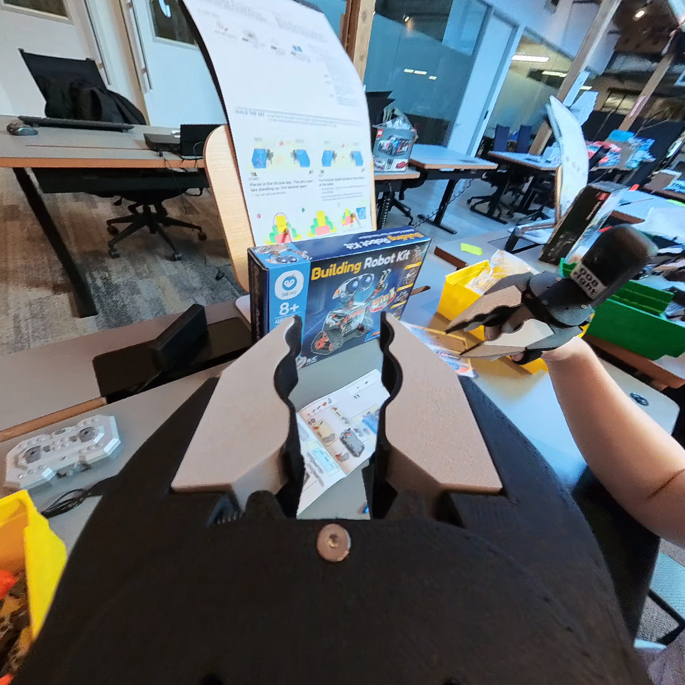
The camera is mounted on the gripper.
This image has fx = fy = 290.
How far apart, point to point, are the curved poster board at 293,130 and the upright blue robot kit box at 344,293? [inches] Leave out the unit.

10.0

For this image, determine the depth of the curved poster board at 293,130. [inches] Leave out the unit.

17.0

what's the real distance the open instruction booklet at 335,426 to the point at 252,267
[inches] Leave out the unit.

10.4

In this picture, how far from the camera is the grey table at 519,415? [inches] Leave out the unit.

21.0

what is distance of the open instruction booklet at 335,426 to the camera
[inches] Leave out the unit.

17.7

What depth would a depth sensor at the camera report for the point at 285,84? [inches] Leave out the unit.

16.3

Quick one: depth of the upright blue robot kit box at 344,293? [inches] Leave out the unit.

18.2

